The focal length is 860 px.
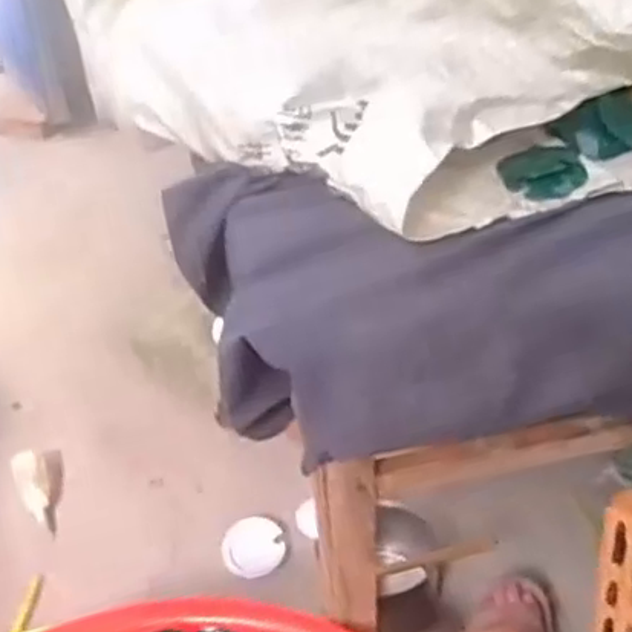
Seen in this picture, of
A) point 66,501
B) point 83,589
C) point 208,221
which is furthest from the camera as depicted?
point 66,501

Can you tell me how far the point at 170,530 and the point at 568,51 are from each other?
737 millimetres

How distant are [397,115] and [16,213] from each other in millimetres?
1256

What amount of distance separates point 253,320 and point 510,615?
45.3 cm

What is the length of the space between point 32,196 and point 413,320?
145.1cm

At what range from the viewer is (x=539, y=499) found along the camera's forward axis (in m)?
1.017

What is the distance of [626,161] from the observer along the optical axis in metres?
0.825

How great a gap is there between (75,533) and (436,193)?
687 millimetres

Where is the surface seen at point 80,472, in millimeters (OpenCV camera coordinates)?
(-335, 222, 1238)

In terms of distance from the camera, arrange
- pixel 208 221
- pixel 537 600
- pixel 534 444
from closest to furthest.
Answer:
pixel 534 444 < pixel 208 221 < pixel 537 600

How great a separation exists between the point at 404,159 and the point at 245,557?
0.589 m

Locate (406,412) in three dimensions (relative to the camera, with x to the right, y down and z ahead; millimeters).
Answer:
(67, 71, 641)

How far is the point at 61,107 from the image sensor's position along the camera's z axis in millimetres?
2394

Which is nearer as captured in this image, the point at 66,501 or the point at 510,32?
the point at 510,32

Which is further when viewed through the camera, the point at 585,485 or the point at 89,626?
the point at 585,485

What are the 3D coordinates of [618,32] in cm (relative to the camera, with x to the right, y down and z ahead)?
(28.3, -26.4, 79.8)

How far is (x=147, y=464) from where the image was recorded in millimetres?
1231

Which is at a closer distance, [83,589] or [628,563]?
[628,563]

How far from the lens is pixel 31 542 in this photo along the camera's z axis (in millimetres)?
1143

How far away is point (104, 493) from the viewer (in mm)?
1194

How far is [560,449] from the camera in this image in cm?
75.0

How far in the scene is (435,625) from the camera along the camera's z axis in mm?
989

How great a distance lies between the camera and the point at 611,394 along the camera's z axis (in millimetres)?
659
